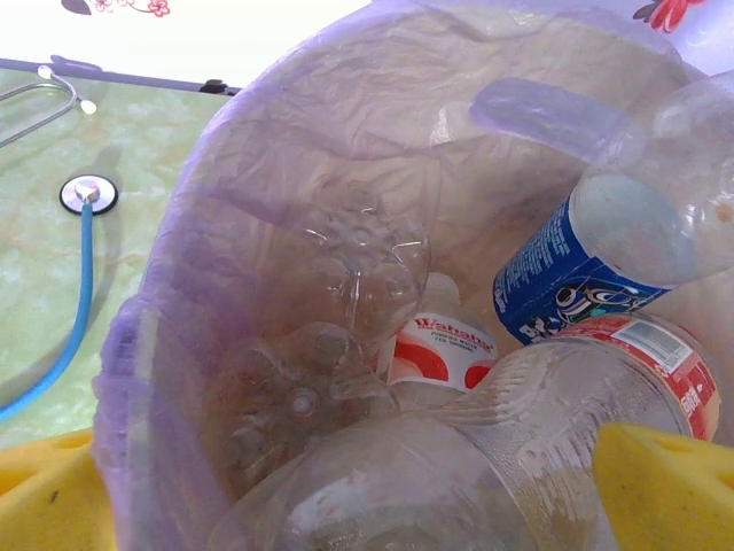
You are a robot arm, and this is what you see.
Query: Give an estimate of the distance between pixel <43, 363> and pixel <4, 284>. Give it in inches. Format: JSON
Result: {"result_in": 3}
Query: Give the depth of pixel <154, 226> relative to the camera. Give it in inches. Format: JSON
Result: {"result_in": 16}
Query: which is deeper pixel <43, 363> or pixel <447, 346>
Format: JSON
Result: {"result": "pixel <43, 363>"}
